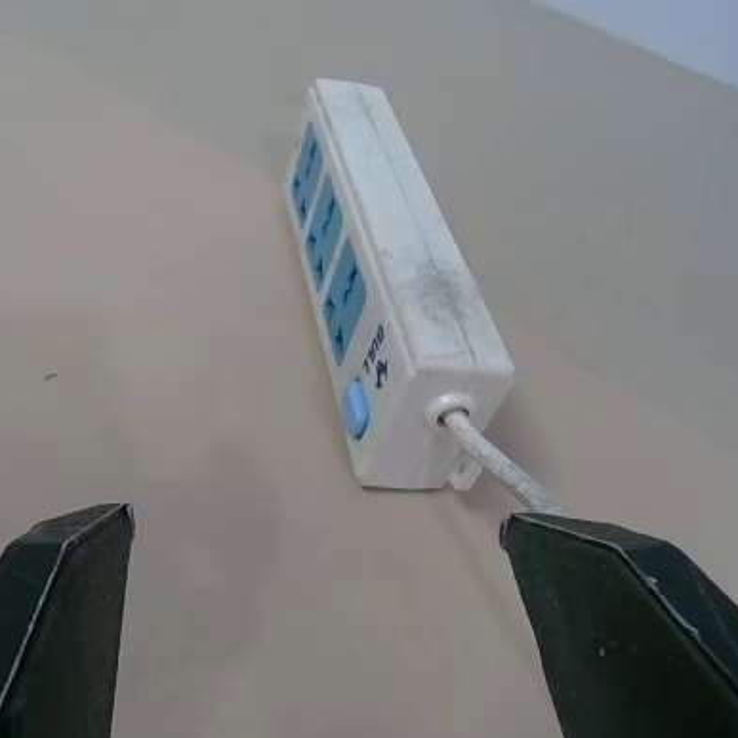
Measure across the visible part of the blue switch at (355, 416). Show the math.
True size ≈ 1.8 cm
Opposite edges: (355, 380), (355, 437)
Size in the image = 437 − 380 = 57 px
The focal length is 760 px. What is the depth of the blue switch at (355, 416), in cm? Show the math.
Distance from the camera = focal length × true size / size in the image = 760 × 1.8 / 57 = 24.0 cm
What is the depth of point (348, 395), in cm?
24.2
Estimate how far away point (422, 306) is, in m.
0.22
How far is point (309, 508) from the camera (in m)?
0.24
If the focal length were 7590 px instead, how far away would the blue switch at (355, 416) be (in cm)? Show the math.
Distance from the camera = focal length × true size / size in the image = 7590 × 1.8 / 57 = 239.7 cm
